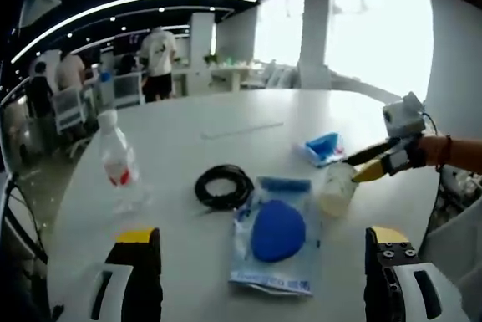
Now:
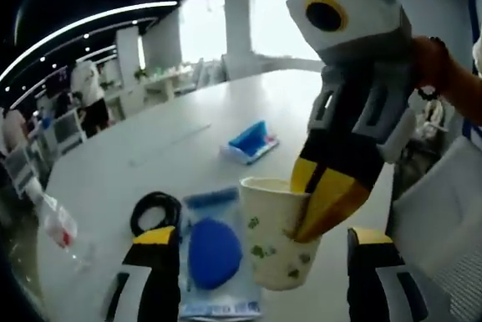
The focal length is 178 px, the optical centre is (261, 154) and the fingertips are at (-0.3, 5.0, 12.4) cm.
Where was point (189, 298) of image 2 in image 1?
[243, 266]
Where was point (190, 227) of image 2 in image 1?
[260, 204]
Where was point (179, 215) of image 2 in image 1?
[250, 192]
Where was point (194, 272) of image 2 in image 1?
[255, 244]
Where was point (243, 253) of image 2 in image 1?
[306, 238]
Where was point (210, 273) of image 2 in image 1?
[270, 248]
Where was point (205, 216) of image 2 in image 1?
[277, 198]
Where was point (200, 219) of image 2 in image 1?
[271, 200]
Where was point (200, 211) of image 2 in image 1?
[272, 193]
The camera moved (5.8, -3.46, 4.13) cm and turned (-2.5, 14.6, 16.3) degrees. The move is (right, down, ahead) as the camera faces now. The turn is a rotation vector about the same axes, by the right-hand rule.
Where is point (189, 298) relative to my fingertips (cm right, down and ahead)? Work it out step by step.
Same point in image 1: (243, 266)
Lens distortion: too large to triangulate
Depth ≈ 15.1 cm
Right of the camera ≈ -8.8 cm
Down from the camera ≈ 17.6 cm
From the fingertips = (right, down, depth) − fingertips = (-8.8, 17.6, 15.1) − (-0.3, 5.0, 12.4) = (-8.5, 12.6, 2.7) cm
Between the fingers? no
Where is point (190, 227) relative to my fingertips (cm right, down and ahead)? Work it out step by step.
Same point in image 1: (260, 204)
Lens distortion: too large to triangulate
Depth ≈ 24.3 cm
Right of the camera ≈ -10.9 cm
Down from the camera ≈ 11.3 cm
From the fingertips = (right, down, depth) − fingertips = (-10.9, 11.3, 24.3) − (-0.3, 5.0, 12.4) = (-10.6, 6.3, 11.9) cm
Between the fingers? no
